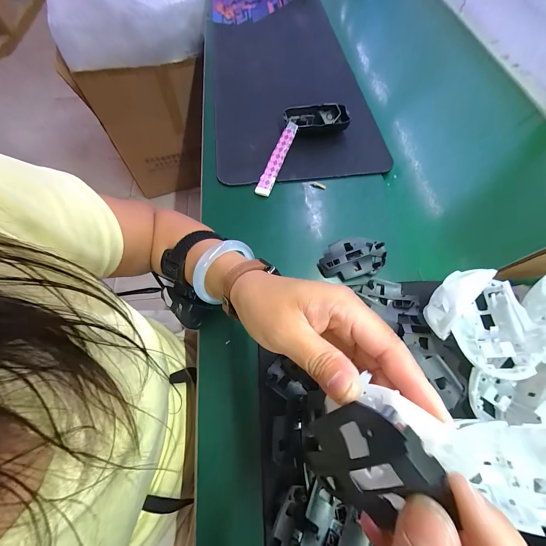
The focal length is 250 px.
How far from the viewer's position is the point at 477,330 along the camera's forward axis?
0.269m

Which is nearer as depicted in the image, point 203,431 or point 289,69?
point 203,431

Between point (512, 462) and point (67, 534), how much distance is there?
338mm

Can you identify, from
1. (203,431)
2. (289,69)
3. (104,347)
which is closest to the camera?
(104,347)

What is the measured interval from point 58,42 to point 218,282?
3.667 ft

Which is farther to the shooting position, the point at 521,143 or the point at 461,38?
the point at 461,38

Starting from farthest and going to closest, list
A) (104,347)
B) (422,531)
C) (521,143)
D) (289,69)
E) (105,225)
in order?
(289,69) > (521,143) > (105,225) > (104,347) > (422,531)

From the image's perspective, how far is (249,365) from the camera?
29.1 cm

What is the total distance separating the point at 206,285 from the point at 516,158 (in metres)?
0.818

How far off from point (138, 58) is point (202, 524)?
108.1cm

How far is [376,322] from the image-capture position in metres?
0.129

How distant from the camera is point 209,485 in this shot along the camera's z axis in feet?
0.813

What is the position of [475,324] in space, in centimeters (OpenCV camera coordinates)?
(22.3, 5.7, 27.1)

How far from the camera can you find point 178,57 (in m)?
0.723

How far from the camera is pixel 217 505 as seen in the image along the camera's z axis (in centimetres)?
23.9

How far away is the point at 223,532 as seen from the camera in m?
0.226

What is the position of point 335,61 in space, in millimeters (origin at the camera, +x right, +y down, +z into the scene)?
(212, -711, 820)

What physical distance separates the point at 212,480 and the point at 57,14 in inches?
46.32

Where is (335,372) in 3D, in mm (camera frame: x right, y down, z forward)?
(31, 50, 123)

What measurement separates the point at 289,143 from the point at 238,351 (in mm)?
325

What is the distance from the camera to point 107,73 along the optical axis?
0.697 metres

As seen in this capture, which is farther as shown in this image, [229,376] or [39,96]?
[39,96]

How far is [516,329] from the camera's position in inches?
9.83
